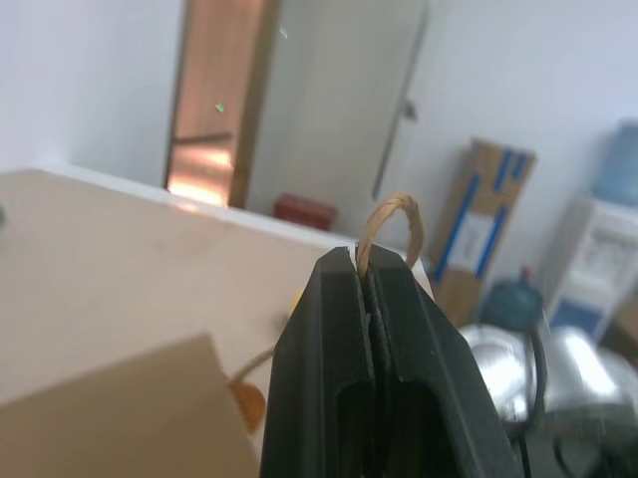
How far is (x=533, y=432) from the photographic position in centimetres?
25.2

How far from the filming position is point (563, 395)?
25.7 centimetres

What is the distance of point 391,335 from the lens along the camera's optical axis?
61 mm

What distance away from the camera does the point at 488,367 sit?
26.2 centimetres

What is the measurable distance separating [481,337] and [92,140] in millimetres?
928

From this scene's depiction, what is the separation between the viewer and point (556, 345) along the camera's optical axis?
0.285 metres

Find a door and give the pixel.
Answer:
(214, 101)

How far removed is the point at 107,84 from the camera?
885mm

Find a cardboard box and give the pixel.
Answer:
(482,225)

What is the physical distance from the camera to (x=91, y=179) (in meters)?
0.794

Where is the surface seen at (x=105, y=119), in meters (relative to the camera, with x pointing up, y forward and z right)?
(0.279, 0.914, -0.495)

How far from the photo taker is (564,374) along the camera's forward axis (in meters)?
0.267

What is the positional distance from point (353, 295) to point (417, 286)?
1.3cm

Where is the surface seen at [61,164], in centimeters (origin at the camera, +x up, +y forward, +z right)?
(15.6, 82.3, -53.9)
